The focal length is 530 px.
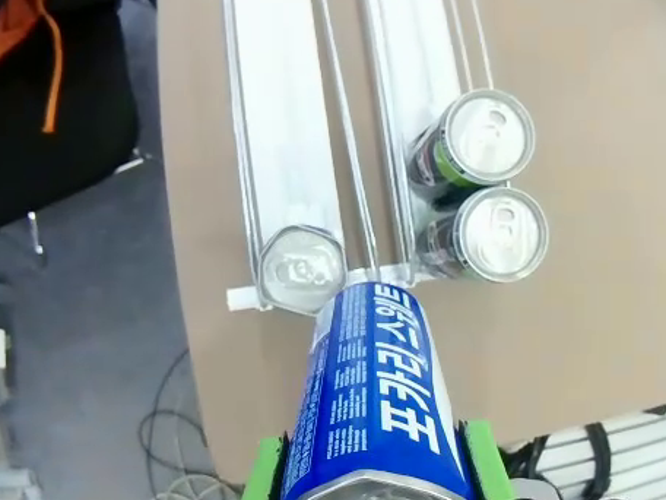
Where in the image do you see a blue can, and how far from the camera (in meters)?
(383,394), 0.131 meters

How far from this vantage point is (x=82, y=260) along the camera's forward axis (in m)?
1.363

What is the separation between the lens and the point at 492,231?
0.290 meters

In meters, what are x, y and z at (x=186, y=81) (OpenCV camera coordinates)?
(-0.127, -0.148, 0.433)

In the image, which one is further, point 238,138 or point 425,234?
point 238,138

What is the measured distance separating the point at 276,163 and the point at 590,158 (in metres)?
0.281

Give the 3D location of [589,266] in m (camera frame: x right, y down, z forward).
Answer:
(0.231, 0.011, 0.440)

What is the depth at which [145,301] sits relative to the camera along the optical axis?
4.470 feet

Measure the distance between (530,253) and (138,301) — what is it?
125.8 centimetres

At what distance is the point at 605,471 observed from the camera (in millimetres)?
567

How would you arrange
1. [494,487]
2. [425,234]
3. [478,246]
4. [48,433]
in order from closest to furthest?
1. [494,487]
2. [478,246]
3. [425,234]
4. [48,433]

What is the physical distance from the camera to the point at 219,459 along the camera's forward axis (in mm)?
430

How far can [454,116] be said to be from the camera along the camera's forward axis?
0.958ft

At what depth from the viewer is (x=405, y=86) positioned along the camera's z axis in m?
0.433

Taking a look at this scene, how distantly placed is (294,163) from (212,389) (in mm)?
201

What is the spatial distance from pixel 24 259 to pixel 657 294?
1519 mm

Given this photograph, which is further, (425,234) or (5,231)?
(5,231)

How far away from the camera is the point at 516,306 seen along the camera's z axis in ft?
1.435
